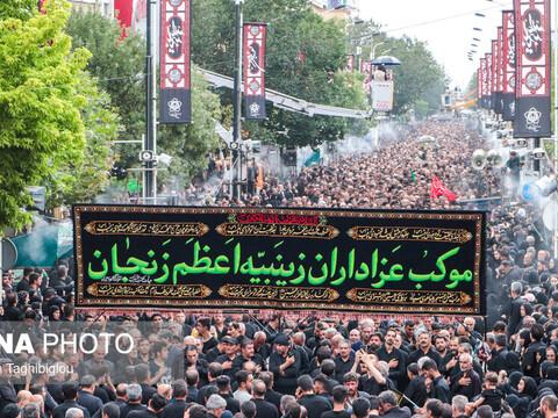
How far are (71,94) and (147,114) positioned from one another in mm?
8962

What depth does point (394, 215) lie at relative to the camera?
1494cm

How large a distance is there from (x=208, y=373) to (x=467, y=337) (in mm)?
3448

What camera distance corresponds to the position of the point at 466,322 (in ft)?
60.0

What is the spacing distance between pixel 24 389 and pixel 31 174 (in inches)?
344

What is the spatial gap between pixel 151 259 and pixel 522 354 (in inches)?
174

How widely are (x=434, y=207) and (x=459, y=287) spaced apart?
23404 mm

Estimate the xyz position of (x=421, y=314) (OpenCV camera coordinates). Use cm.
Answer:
(143, 105, 1495)

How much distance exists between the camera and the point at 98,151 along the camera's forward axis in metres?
33.8

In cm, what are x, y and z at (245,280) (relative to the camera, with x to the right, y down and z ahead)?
(-34, 73, 1527)

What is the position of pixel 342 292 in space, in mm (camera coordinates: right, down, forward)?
(641, 841, 15095)

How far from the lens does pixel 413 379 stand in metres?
14.6

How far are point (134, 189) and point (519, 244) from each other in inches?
669

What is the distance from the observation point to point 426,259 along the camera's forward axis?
14.9 meters

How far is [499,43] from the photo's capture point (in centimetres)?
5672

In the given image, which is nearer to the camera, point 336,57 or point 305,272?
point 305,272

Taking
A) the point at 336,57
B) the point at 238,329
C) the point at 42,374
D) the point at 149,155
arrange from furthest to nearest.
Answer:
1. the point at 336,57
2. the point at 149,155
3. the point at 238,329
4. the point at 42,374

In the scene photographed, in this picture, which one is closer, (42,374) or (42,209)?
(42,374)

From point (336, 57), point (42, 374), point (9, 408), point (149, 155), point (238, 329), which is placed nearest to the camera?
point (9, 408)

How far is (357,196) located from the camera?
46.1 m

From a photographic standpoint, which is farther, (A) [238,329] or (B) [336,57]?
(B) [336,57]

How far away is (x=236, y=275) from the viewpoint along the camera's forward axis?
15.3 metres

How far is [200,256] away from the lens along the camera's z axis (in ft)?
50.5
